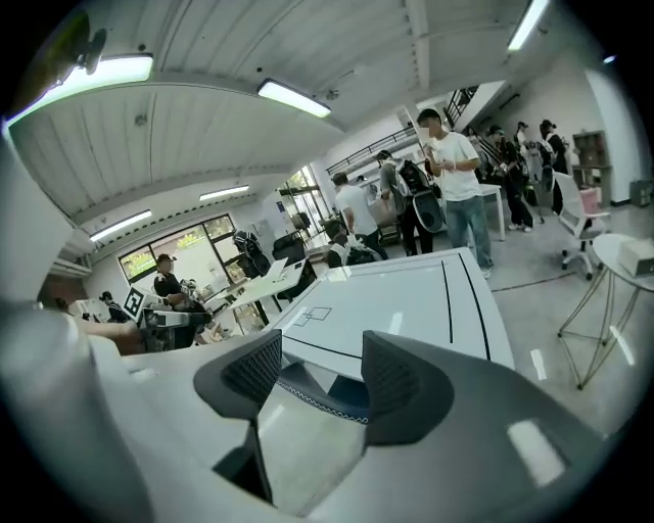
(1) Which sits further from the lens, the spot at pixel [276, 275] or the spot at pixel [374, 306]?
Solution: the spot at pixel [276, 275]
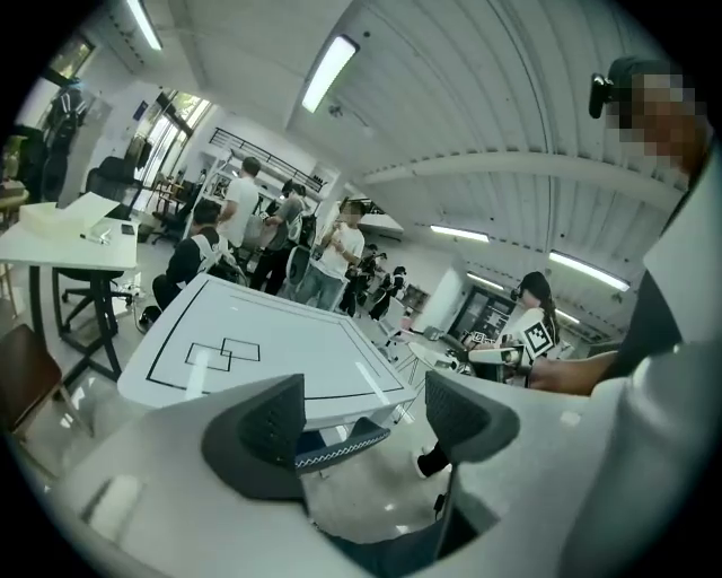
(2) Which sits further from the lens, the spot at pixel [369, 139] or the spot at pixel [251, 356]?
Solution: the spot at pixel [369, 139]
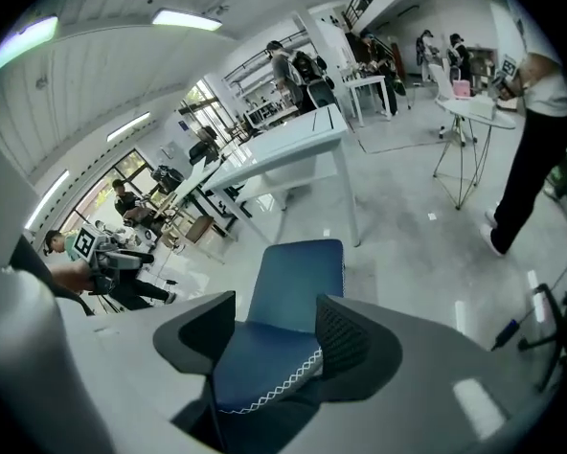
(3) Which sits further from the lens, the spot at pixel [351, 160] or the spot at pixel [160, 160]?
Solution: the spot at pixel [160, 160]
